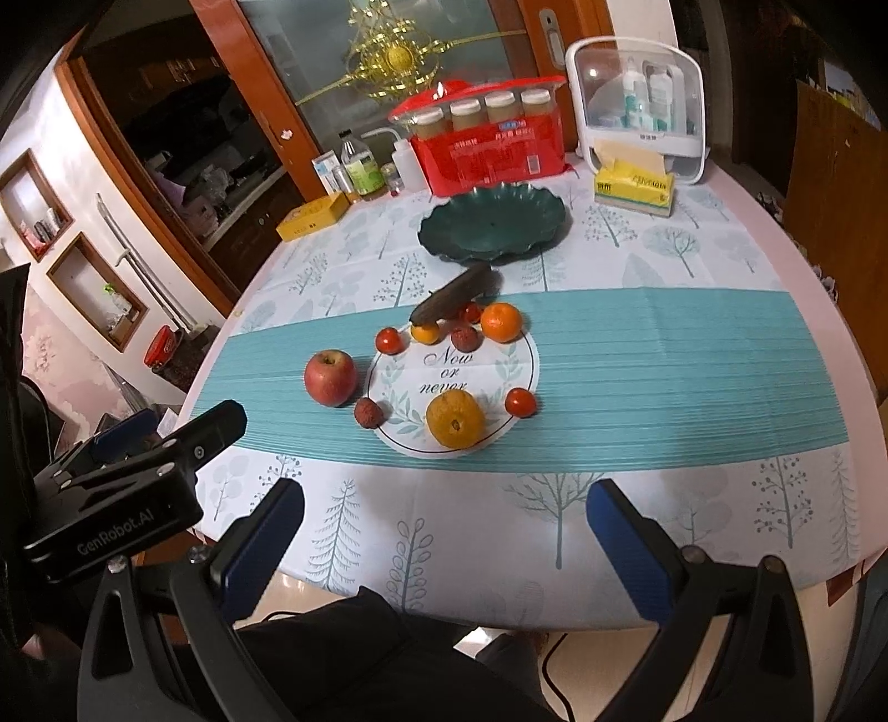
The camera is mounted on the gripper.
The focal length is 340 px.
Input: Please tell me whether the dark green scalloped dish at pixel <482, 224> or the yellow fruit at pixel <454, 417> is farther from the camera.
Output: The dark green scalloped dish.
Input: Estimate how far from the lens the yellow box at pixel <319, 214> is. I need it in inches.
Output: 27.9 in.
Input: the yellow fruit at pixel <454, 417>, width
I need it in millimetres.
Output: 48 mm.
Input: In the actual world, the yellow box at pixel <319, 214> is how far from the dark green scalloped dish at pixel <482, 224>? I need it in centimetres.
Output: 43.7 cm.
